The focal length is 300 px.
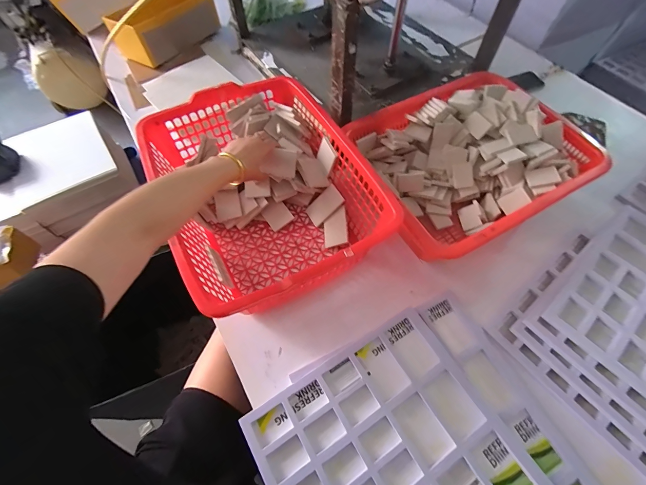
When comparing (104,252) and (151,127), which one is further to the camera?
(151,127)

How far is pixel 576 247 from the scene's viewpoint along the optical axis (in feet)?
2.083

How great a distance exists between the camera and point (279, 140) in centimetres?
65.1

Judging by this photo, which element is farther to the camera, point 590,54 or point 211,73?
point 590,54

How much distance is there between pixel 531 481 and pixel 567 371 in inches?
7.34

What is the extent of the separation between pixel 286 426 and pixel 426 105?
2.276 ft

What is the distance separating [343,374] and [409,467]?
15.9cm

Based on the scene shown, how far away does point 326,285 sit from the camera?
1.967 feet

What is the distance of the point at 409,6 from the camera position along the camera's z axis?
113.9cm

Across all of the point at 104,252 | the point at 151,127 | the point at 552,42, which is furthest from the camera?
the point at 552,42

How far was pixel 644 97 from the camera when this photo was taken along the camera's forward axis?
114.7 centimetres

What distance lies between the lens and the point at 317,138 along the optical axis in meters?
0.672

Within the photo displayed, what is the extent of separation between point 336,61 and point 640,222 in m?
0.685

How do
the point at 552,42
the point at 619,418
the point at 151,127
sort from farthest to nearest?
the point at 552,42
the point at 151,127
the point at 619,418

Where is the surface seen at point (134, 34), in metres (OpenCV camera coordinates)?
(-0.531, -0.583, 0.845)

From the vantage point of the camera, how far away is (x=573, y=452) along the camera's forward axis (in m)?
0.464

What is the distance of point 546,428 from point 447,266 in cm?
30.7

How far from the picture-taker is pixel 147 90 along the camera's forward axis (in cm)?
86.7

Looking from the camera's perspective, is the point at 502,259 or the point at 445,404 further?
the point at 502,259

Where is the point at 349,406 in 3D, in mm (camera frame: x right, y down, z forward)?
(43, 264, 484)

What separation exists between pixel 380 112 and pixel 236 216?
39.3 cm

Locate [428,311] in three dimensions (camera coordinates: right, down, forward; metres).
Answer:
(0.202, 0.132, 0.579)

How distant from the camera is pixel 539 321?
1.768ft
